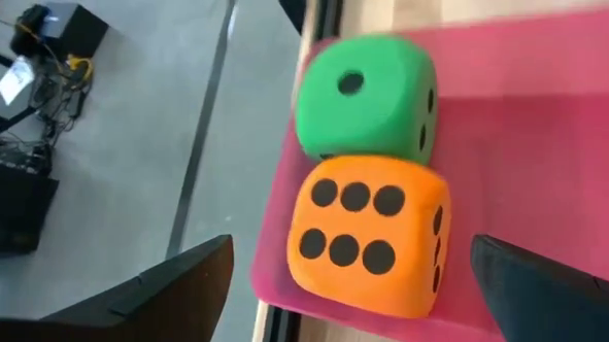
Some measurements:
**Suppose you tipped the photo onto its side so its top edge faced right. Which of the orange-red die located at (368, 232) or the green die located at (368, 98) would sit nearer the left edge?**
The orange-red die

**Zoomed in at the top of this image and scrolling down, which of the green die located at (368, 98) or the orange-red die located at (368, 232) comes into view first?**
The green die

